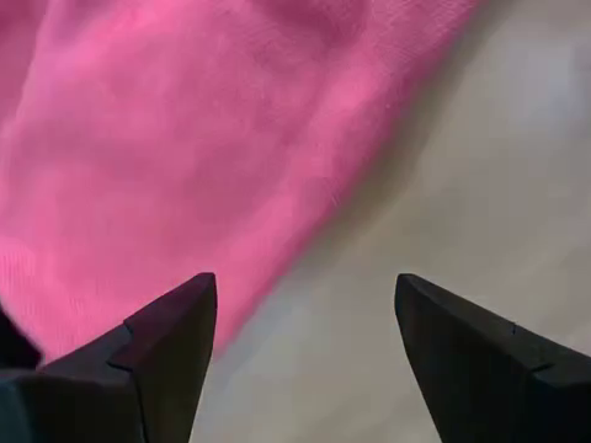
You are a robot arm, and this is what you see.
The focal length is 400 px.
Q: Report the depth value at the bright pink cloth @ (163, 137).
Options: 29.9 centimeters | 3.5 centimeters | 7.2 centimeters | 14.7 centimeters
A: 14.7 centimeters
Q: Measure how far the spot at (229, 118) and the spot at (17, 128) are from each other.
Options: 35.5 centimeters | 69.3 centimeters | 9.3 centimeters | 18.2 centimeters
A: 9.3 centimeters
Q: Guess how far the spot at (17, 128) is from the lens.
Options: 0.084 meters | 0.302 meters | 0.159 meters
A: 0.159 meters
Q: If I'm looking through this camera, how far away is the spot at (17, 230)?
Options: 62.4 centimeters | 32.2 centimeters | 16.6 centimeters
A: 16.6 centimeters
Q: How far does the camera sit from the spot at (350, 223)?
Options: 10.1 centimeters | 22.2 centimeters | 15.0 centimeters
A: 15.0 centimeters
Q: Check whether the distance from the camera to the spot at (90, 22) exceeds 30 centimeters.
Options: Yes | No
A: No
